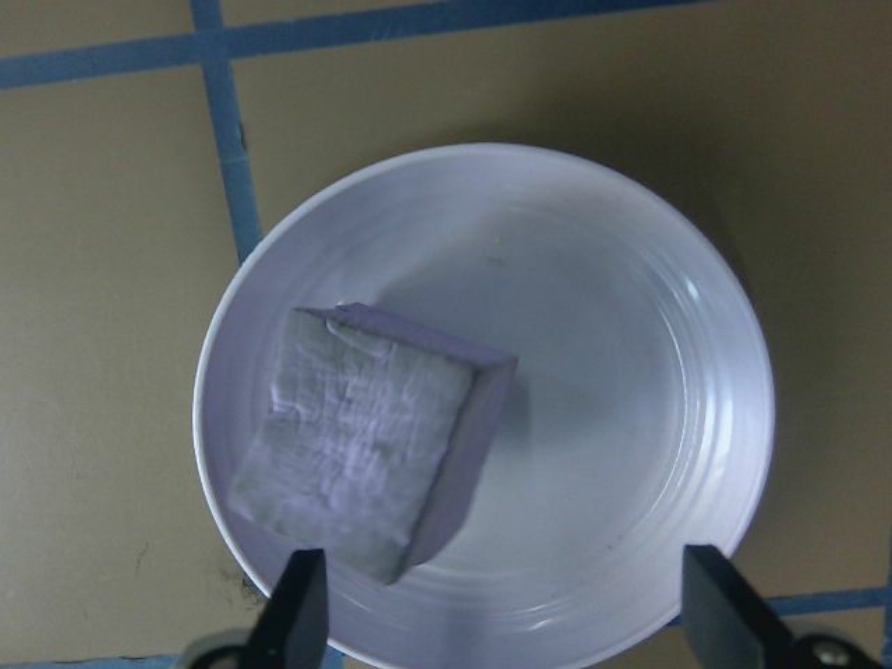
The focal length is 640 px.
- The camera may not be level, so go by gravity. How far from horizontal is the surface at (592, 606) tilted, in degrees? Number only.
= 41
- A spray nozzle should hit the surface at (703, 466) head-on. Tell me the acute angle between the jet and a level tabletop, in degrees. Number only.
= 56
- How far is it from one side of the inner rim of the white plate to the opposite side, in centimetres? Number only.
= 19.1
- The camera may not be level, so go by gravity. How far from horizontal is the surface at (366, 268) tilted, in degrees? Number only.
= 16
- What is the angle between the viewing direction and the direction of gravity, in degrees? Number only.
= 14
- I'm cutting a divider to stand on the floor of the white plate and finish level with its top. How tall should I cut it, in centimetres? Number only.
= 2.3
